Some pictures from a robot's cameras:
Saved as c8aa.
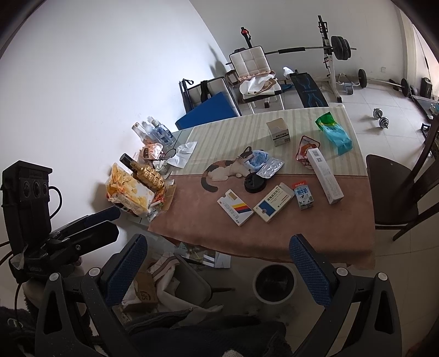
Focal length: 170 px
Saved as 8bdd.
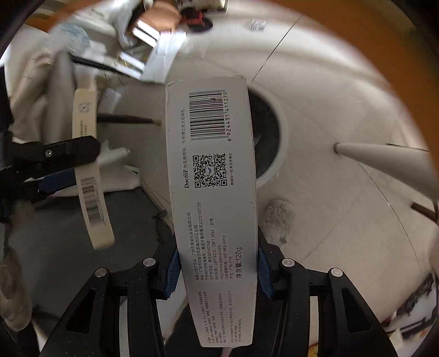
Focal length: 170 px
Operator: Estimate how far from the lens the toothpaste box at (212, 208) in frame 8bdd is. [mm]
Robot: 94 mm
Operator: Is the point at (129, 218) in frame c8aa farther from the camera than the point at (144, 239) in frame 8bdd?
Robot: yes
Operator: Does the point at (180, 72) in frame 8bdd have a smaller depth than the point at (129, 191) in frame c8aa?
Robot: yes
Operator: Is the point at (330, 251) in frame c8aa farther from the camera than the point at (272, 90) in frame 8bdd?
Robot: no
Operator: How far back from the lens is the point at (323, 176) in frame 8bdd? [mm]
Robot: 514 mm
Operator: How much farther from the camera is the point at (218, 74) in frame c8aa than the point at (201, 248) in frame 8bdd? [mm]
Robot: 1741 mm
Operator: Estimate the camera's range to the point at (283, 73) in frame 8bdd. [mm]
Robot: 453 mm
